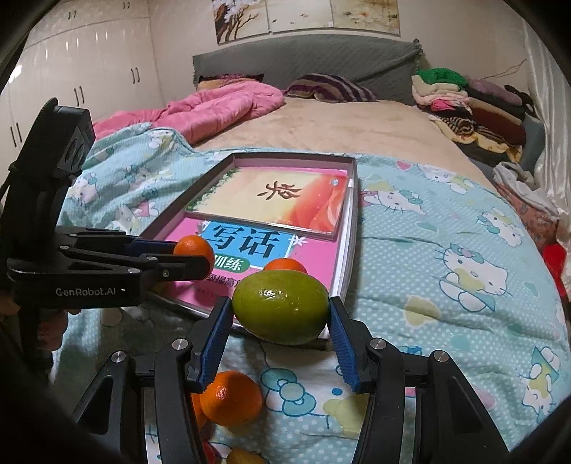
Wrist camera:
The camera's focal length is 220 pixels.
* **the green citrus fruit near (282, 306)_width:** 2.0 inches.
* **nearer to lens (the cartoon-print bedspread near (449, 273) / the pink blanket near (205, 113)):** The cartoon-print bedspread.
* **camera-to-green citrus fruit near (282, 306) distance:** 4.1 inches.
